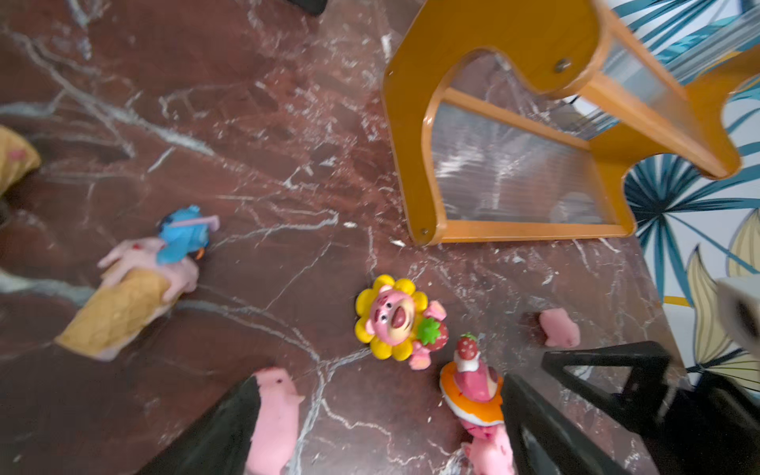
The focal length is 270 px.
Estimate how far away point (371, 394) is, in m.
0.196
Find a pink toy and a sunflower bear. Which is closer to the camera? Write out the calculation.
Pink toy: at (563, 332), depth ≈ 30.0 cm
Sunflower bear: at (402, 327), depth ≈ 18.9 cm
Depths: 18.9 < 30.0
Answer: sunflower bear
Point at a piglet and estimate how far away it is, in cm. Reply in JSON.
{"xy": [489, 454], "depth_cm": 20.2}
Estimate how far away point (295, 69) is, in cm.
25.1
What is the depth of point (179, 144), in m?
0.182
